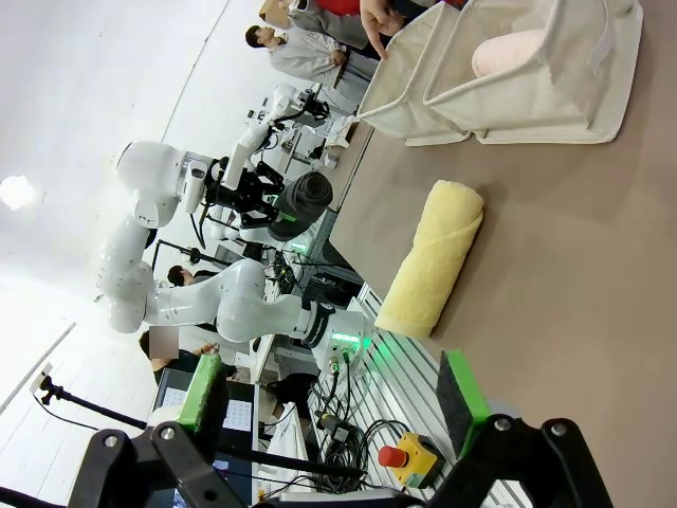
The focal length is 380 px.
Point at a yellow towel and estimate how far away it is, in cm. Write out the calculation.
Position in the image: (424, 280)
Edges: (402, 334), (464, 186)
Span in the image = √((464 - 402)² + (334 - 186)²) = 160 px
Real span ≈ 21.2 cm
Depth = focal length · real span / span in the image = 380 · 21.2 / 160 = 50.4 cm
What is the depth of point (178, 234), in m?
4.072
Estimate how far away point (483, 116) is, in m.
0.447
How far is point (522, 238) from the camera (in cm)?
41.7
